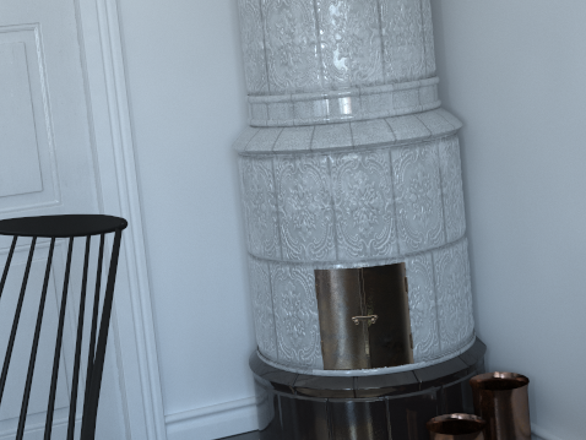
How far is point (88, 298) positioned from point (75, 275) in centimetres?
9

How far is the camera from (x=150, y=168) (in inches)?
142

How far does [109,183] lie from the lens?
352 centimetres

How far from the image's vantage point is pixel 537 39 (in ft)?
9.98

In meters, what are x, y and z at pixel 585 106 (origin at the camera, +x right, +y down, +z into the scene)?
(0.77, -0.30, 2.90)

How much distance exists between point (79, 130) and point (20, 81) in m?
0.25

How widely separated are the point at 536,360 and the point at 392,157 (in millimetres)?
753

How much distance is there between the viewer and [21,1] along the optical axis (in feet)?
11.2

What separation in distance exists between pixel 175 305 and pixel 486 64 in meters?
1.31

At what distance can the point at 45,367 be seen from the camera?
3590 mm

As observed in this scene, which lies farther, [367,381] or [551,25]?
[367,381]

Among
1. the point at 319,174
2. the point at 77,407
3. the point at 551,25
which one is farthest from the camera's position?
the point at 77,407

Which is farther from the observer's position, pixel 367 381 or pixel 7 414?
pixel 7 414

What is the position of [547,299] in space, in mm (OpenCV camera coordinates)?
(733, 229, 3202)

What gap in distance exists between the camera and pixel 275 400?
11.2ft

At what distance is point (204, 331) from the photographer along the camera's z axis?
12.3 feet

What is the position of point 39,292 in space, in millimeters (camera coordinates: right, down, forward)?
(-842, 241, 3552)

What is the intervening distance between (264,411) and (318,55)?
115 centimetres

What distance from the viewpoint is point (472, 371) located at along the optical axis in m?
3.40

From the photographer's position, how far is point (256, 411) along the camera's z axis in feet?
11.8

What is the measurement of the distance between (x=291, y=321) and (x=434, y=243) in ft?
1.62

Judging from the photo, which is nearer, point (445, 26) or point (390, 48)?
point (390, 48)

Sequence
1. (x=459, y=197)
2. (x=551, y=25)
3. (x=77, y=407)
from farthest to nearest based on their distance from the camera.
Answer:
(x=77, y=407), (x=459, y=197), (x=551, y=25)
